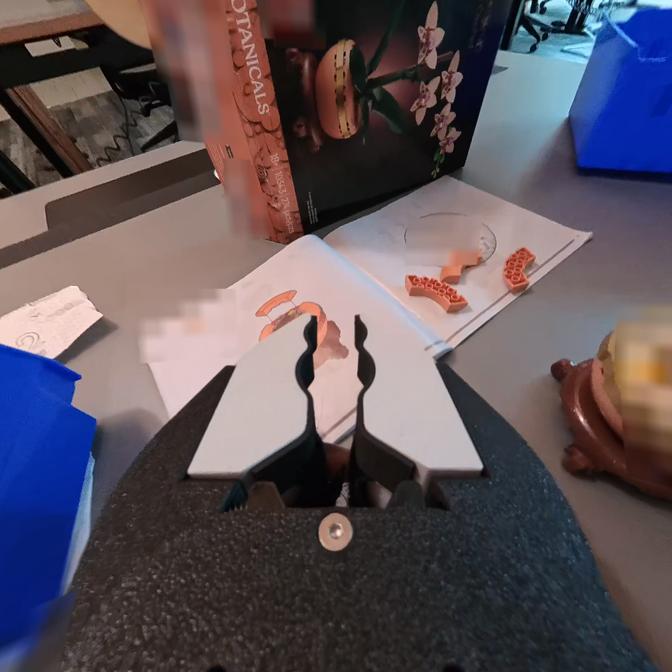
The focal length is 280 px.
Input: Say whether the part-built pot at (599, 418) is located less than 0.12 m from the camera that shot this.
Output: No.
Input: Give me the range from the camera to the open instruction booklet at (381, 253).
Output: Roughly 0.281 m.
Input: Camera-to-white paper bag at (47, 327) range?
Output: The camera is 0.254 m from the white paper bag at (47, 327).
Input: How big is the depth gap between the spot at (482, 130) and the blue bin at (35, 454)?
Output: By about 0.275 m.
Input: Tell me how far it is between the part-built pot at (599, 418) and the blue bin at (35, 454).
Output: Approximately 0.300 m.
